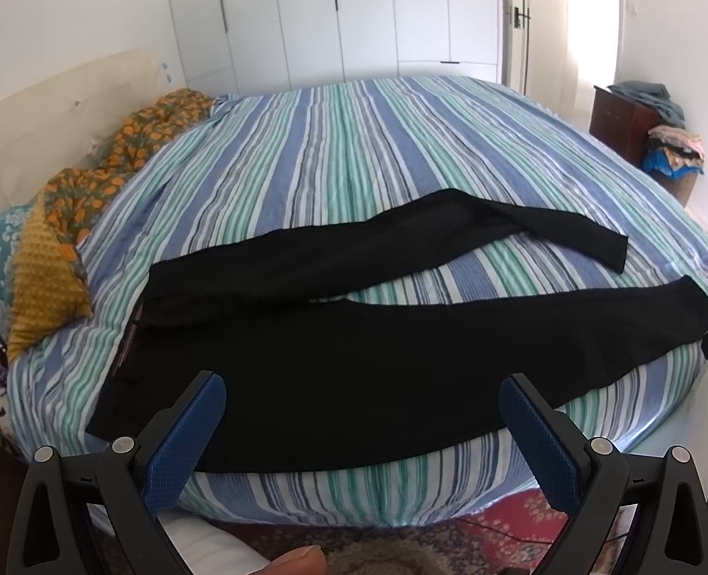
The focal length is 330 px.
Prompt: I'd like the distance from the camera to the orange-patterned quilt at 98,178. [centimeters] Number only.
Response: 66

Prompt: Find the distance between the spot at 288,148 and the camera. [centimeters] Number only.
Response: 86

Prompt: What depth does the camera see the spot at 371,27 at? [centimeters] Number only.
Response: 174

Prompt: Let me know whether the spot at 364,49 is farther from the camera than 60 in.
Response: Yes.

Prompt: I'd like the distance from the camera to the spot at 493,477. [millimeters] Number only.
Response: 285

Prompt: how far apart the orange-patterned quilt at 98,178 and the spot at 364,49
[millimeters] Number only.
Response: 1949

